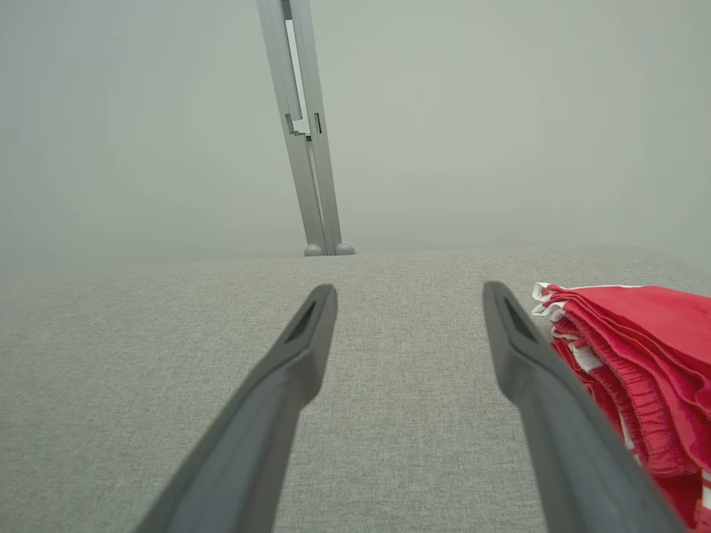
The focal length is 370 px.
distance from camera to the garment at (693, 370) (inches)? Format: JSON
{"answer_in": 6.3}
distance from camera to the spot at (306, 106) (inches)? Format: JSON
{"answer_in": 26.0}
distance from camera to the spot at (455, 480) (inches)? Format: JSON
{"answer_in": 8.4}
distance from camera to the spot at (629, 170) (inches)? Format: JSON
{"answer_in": 25.2}
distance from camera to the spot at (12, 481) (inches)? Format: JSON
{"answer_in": 9.7}
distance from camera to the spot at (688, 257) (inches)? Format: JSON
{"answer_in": 28.0}
